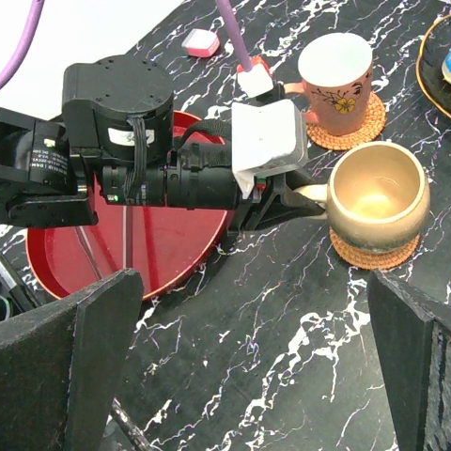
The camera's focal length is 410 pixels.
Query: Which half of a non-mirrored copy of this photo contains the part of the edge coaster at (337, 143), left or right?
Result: right
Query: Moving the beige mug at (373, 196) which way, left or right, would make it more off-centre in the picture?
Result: right
